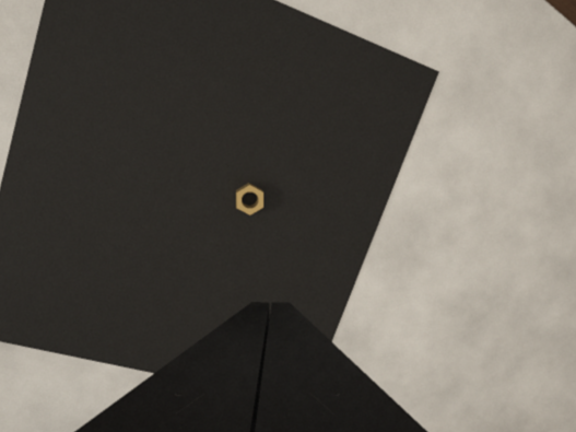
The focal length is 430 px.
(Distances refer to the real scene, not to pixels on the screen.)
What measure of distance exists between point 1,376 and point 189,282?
0.155 m

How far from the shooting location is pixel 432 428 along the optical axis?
1.308 feet

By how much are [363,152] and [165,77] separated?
15.1 cm

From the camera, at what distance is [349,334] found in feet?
1.187

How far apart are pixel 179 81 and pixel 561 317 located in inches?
15.23

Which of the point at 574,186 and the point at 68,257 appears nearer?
the point at 68,257

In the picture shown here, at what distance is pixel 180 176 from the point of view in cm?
30.9

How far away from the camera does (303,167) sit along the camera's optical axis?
1.051 ft

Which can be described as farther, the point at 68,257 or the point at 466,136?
the point at 466,136

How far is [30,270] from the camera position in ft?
1.018

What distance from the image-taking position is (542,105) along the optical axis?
1.105ft

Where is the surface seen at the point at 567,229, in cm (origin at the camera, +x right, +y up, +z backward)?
(24.4, -1.1, -36.8)

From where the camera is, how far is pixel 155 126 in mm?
298

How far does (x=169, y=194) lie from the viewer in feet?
1.021

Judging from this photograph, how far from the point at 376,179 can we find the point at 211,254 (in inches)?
5.46

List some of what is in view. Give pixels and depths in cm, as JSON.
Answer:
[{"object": "nut", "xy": [253, 207], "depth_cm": 31.4}]

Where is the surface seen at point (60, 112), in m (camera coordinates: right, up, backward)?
(-0.151, 0.069, -0.288)

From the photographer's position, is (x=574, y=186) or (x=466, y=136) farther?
(x=574, y=186)
